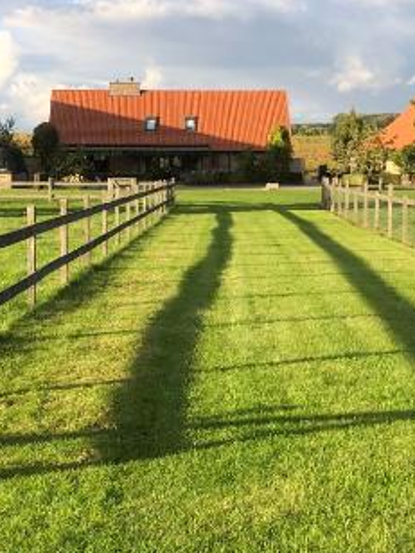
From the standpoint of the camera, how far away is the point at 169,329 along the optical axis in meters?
9.73

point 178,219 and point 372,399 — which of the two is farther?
point 178,219

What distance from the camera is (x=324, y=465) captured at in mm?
5469

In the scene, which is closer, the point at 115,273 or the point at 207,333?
the point at 207,333

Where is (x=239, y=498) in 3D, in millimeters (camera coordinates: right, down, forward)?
(163, 1122, 4968)

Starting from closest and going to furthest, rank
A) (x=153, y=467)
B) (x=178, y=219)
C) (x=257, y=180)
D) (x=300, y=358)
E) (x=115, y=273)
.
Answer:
(x=153, y=467) < (x=300, y=358) < (x=115, y=273) < (x=178, y=219) < (x=257, y=180)

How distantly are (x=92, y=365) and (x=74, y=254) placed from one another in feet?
18.0

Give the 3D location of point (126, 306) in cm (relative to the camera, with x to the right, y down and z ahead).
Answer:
(-95, 34, 1131)

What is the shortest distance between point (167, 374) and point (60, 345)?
1.56 m

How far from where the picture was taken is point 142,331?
31.5ft

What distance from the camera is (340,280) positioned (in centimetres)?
1369

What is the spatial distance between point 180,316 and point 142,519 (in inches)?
234

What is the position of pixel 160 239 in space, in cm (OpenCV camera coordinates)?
(-106, -84, 2182)

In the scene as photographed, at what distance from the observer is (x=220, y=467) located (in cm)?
544

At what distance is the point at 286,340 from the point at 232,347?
0.61 meters

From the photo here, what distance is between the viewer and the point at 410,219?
29744mm

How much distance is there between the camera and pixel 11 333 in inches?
371

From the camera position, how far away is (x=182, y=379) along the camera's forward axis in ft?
24.7

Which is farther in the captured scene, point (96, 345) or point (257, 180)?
point (257, 180)

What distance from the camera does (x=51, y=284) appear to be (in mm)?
12876

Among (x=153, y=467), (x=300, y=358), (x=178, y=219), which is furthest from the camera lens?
(x=178, y=219)

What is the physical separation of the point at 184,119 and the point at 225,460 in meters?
66.5

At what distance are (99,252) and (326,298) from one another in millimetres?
6357
